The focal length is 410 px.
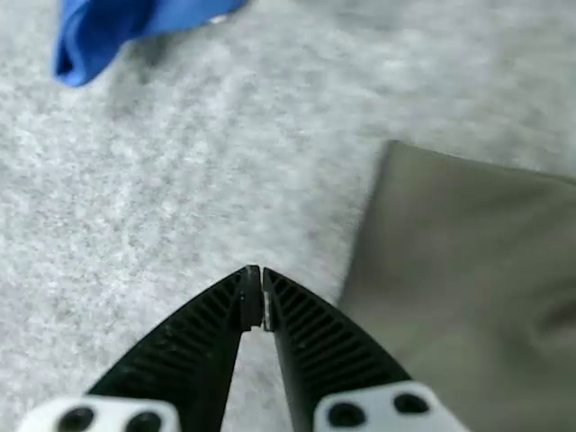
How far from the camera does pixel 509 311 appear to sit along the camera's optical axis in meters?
0.178

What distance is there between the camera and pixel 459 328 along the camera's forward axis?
18.2 cm

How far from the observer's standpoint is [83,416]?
7.4cm

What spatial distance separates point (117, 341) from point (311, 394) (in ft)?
0.450

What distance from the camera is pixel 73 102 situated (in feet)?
0.504

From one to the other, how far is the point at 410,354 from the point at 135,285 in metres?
0.127

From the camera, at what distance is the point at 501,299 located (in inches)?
6.95

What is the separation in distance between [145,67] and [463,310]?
16.4 cm

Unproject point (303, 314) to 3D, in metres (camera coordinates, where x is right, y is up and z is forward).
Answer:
(0.007, -0.026, 0.106)

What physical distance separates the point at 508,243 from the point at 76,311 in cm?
18.9

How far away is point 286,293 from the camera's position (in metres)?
0.114

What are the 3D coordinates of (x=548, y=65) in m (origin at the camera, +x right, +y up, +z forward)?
(0.101, 0.054, 0.152)

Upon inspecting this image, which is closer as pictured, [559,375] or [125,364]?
[125,364]

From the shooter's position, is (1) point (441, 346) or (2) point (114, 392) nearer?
(2) point (114, 392)

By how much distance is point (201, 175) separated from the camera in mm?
164

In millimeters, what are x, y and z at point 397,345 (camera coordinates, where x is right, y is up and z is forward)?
(55, -60, 186)

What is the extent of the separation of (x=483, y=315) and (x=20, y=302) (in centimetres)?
20.5

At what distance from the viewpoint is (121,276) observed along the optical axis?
0.179m

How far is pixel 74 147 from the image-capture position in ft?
0.523

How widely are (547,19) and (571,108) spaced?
0.035m

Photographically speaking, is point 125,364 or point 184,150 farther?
point 184,150
